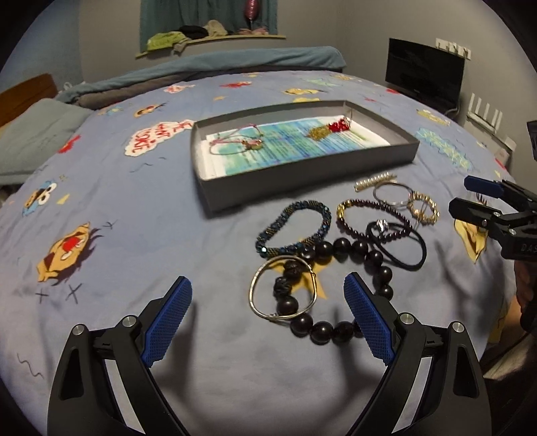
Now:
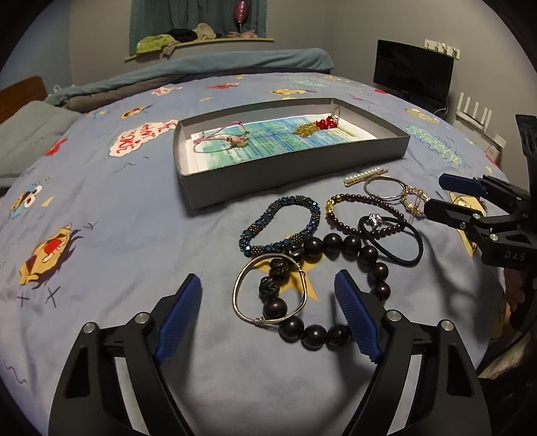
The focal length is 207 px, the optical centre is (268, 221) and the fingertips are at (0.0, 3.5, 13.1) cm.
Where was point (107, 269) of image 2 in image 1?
[128, 267]
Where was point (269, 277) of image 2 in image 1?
[283, 278]
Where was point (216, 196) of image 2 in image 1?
[233, 199]
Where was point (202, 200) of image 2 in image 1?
[220, 203]
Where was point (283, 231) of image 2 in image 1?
[296, 234]
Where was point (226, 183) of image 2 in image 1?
[242, 186]
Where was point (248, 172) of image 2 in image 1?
[264, 176]
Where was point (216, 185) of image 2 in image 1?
[233, 188]
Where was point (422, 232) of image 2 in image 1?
[427, 238]
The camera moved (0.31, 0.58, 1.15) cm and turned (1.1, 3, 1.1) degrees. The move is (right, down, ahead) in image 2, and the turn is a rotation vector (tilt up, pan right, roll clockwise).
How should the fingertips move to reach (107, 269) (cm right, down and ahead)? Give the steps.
Same point in image 1: (128, 267)
Lens distortion: too large to triangulate
Depth ~ 12.0 cm
Right of the camera ~ -12.4 cm
Down from the camera ~ 3.7 cm
Offset = (right, down, depth) - fingertips = (-12.4, 3.7, 12.0) - (0.0, 3.5, 13.1) = (-12.4, 0.2, -1.1) cm
Between the fingers? no
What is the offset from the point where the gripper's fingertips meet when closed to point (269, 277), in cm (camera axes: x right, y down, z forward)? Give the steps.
Same point in image 1: (283, 278)
Lens distortion: small
With the camera's turn undone = (283, 278) rotated by (-1.1, -3, -1.1) degrees = (273, 282)
Parallax in y = 282 - 277 = 5 px, too small to triangulate
Depth ~ 12.6 cm
Right of the camera = (x - centre x) * depth / focal length = (269 - 268) * 12.6 / 207 = 0.1 cm
Down from the camera = (y - centre y) * depth / focal length = (277 - 221) * 12.6 / 207 = 3.4 cm
Offset = (right, down, depth) - fingertips = (0.1, 3.4, 12.6) - (0.0, 3.5, 13.1) = (0.1, -0.1, -0.5) cm
Between the fingers? yes
